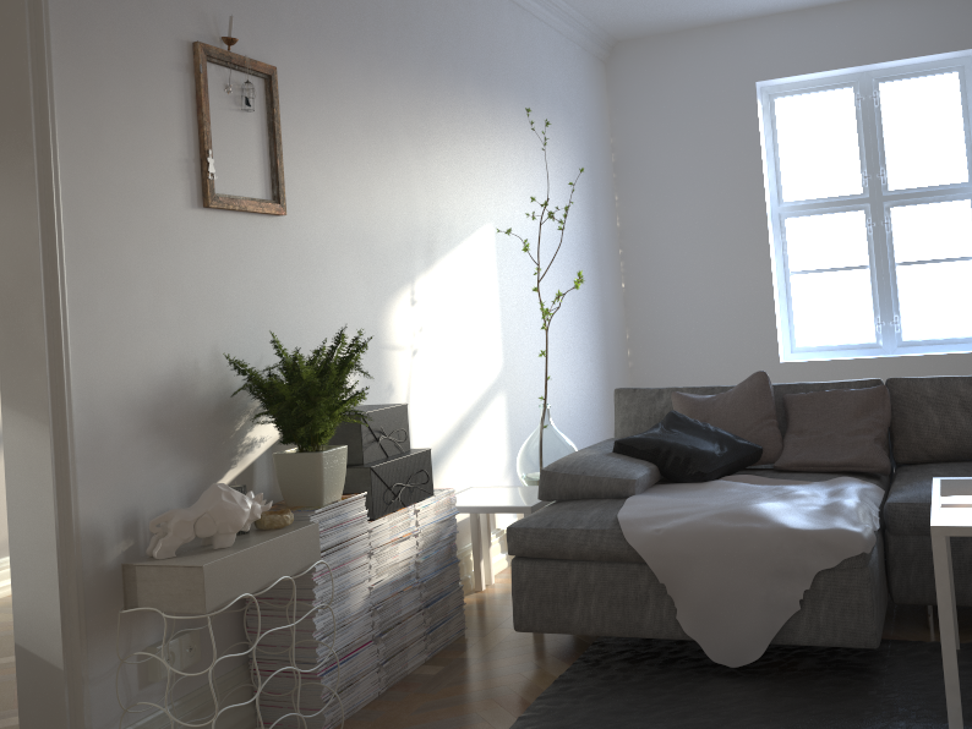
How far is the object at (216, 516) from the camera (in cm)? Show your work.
Edge pixels: (153, 557), (261, 495)
True span ~ 30.2 cm
Span in the image = sqrt((261 - 153)**2 + (557 - 495)**2) = 125 px
Focal length ~ 1090 px
Depth = focal length * true span / span in the image = 1090 * 30.2 / 125 = 263.3 cm
